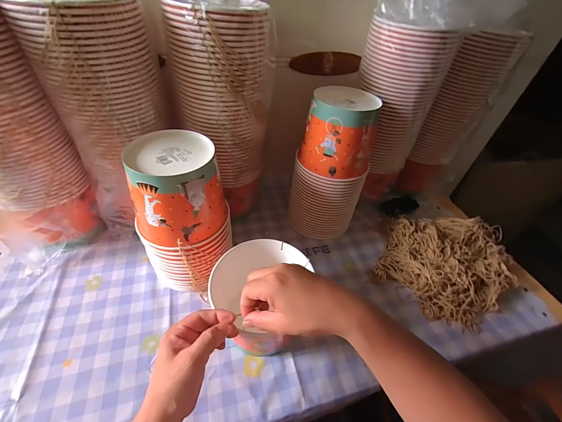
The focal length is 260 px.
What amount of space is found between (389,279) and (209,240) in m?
0.399

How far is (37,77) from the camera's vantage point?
1.283ft

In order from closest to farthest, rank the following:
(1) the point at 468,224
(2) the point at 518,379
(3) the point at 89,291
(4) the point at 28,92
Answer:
(4) the point at 28,92 < (3) the point at 89,291 < (1) the point at 468,224 < (2) the point at 518,379

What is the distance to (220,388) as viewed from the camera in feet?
1.364

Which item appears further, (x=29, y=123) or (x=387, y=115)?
(x=387, y=115)

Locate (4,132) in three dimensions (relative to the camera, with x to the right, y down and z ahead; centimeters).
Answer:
(-40.9, -11.5, 38.7)

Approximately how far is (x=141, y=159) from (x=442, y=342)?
62.0 centimetres

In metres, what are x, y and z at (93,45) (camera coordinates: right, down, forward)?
(-0.252, -0.223, 0.352)

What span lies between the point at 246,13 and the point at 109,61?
0.205 m

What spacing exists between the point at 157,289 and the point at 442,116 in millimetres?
750

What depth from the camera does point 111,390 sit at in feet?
1.317

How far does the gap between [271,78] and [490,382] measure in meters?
1.017

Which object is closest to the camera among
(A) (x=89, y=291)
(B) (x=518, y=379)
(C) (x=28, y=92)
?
(C) (x=28, y=92)

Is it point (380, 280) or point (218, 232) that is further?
point (380, 280)

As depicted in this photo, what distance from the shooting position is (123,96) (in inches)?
15.60

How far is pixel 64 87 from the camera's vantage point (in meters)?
0.374

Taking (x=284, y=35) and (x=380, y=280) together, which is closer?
(x=380, y=280)

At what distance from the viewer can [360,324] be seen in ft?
0.833

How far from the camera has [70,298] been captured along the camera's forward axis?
50.0 centimetres

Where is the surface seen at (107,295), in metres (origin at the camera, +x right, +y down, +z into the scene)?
(-0.339, 0.165, 0.510)

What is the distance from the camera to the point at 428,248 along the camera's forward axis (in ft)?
1.941

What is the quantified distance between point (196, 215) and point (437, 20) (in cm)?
50.9

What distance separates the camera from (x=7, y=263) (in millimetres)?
547
